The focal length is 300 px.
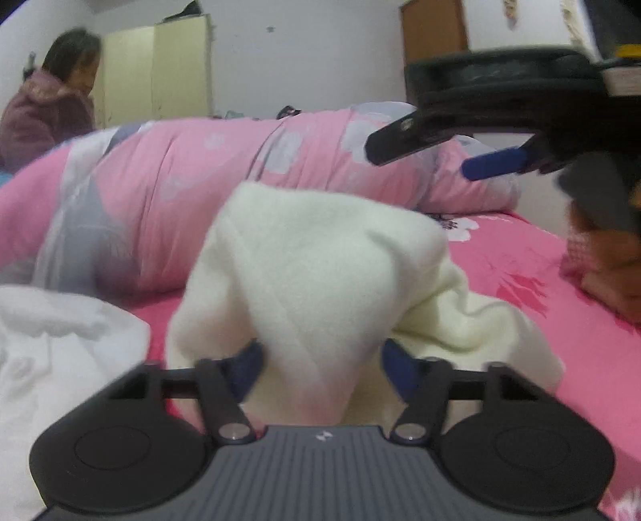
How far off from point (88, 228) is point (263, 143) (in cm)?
29.3

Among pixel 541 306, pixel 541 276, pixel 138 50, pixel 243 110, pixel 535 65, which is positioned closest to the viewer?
pixel 535 65

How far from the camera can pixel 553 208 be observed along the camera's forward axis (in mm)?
1170

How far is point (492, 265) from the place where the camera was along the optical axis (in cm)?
43.5

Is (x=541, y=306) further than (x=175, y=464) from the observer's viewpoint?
Yes

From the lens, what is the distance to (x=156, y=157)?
0.363 meters

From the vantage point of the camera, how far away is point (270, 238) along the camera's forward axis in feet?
0.468

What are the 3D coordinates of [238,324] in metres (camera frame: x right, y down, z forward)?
(-0.049, 0.028, 0.163)

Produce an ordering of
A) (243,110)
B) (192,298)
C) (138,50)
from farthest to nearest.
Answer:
(243,110), (138,50), (192,298)

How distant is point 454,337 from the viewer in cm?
21.5

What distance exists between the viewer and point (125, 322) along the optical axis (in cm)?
27.9

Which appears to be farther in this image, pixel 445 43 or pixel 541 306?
pixel 445 43

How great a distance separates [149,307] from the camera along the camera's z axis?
1.175 feet

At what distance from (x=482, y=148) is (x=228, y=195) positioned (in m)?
0.720

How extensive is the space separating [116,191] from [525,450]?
0.452 meters

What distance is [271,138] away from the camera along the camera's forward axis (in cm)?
44.6

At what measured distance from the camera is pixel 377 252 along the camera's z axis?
0.145m

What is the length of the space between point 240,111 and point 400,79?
137.0 centimetres

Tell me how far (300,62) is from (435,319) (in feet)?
7.983

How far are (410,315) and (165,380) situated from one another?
0.629ft

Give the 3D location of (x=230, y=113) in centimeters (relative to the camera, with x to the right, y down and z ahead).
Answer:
(-71.1, -123.0, 194.8)

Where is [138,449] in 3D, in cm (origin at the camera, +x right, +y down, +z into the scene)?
(-4.1, 3.8, 4.8)

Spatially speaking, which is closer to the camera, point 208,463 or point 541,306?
point 208,463
